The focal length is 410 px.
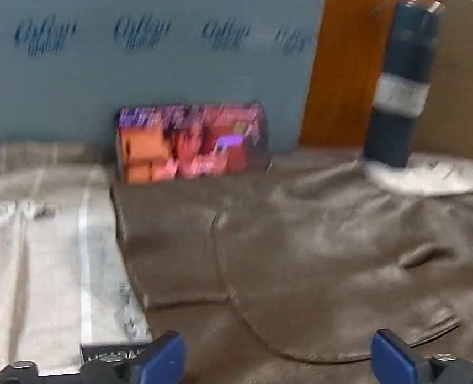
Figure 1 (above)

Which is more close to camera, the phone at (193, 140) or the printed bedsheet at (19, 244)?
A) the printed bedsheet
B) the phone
A)
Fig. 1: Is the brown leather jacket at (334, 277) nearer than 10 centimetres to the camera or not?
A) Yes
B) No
B)
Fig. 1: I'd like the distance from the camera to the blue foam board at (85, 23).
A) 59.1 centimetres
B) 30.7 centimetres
B)
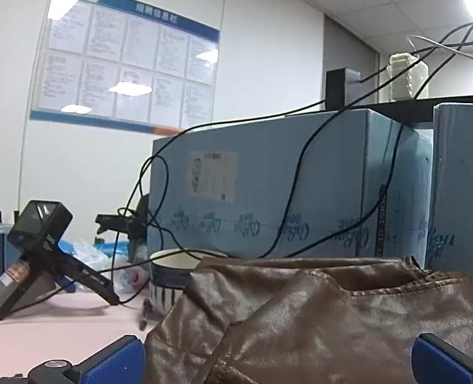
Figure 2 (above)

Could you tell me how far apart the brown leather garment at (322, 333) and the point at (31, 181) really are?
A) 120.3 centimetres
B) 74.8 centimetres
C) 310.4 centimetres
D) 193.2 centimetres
D)
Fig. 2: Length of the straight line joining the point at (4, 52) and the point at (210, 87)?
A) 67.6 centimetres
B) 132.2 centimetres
B)
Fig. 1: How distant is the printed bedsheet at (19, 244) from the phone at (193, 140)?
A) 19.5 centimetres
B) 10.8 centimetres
A)
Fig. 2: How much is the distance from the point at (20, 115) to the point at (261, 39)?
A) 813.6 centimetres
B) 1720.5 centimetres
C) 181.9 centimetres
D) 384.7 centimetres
C)
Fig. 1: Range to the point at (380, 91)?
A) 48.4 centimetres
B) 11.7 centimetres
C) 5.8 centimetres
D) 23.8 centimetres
A)
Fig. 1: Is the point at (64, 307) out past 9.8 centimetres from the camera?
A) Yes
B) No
A)
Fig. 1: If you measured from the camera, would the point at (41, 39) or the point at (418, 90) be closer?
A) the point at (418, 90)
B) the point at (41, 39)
B)
